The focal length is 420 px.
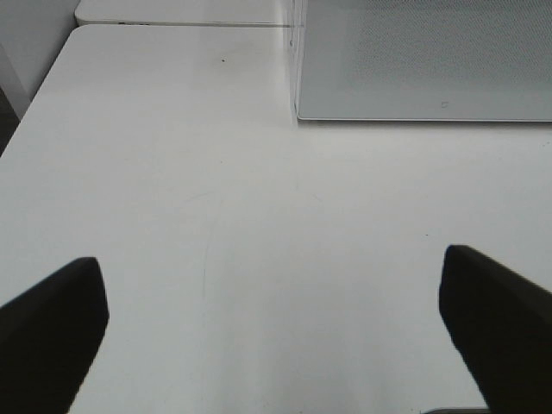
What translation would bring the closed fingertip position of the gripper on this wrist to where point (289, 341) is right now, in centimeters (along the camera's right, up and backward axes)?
(1.3, -9.7, -23.8)

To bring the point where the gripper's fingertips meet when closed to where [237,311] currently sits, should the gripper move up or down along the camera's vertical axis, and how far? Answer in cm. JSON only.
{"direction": "down", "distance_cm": 7.7}

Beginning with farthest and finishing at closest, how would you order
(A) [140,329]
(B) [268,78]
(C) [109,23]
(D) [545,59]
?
(C) [109,23] → (B) [268,78] → (D) [545,59] → (A) [140,329]

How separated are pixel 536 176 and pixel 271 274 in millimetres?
328

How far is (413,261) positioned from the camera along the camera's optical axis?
0.413 m

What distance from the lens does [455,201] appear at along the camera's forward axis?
463 mm

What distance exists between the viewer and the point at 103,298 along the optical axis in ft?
0.397

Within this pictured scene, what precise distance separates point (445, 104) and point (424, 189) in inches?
4.53

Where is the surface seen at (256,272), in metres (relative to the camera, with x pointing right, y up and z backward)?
(-0.017, -0.080, -0.401)

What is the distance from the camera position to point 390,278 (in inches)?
15.77

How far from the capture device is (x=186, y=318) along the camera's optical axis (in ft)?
1.215

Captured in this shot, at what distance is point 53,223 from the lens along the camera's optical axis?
43.3 cm

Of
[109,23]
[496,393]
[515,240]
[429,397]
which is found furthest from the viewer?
[109,23]

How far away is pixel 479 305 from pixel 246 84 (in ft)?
1.747

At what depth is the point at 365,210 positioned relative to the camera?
1.483 feet

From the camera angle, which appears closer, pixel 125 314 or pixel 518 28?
pixel 125 314

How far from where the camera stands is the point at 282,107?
22.25 inches

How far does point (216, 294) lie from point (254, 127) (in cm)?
23.3

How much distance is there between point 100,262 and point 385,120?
36.2 centimetres

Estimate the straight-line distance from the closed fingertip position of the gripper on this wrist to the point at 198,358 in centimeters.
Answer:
25.9

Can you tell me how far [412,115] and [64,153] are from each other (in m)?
0.418

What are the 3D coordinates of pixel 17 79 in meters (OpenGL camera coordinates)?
(-0.330, 0.139, -0.552)

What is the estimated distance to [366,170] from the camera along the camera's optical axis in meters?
0.492

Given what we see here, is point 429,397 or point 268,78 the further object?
point 268,78

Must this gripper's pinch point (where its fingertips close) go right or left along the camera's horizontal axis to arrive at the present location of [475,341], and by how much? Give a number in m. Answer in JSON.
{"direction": "right", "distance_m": 0.050}

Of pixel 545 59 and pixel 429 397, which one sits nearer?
pixel 429 397

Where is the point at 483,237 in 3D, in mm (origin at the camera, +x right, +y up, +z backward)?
(210, -50, -432)
